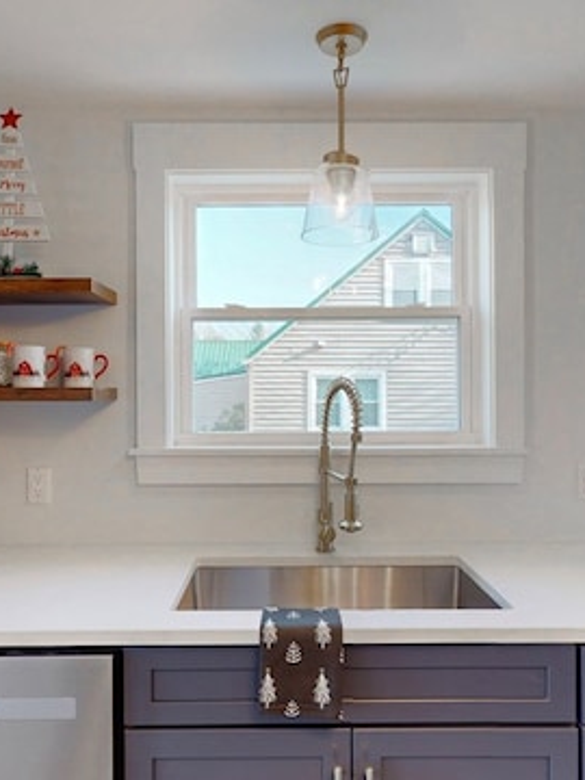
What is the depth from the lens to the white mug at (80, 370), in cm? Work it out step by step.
Edges: (57, 367), (109, 367)
True span across the line of sight ≈ 14.5 cm
Span in the image = 109 - 57 = 52 px
Focal length ≈ 720 px
Depth = focal length * true span / span in the image = 720 * 14.5 / 52 = 200.8 cm
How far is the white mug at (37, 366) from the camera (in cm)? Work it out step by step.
Edges: (11, 366), (57, 366)
True span across the line of sight ≈ 12.6 cm
Span in the image = 57 - 11 = 46 px
Depth = focal length * true span / span in the image = 720 * 12.6 / 46 = 197.2 cm
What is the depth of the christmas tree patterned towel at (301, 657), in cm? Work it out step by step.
Edges: (300, 608), (300, 719)
True span across the line of sight ≈ 21.2 cm
Span in the image = 719 - 608 = 111 px
Depth = focal length * true span / span in the image = 720 * 21.2 / 111 = 137.5 cm
